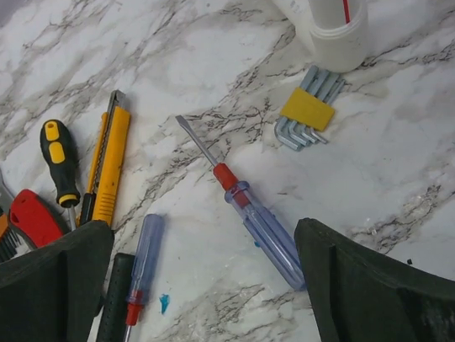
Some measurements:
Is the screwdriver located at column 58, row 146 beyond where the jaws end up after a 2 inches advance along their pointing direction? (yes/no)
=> Yes.
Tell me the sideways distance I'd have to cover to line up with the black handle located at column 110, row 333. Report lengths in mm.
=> Something like 75 millimeters to the left.
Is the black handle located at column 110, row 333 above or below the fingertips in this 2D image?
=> The black handle located at column 110, row 333 appears below the fingertips in the 2D image.
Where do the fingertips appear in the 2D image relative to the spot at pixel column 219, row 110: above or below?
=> In the 2D image, the fingertips are below the spot at pixel column 219, row 110.
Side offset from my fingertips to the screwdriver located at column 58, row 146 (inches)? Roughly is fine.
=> 6 inches to the left, roughly.
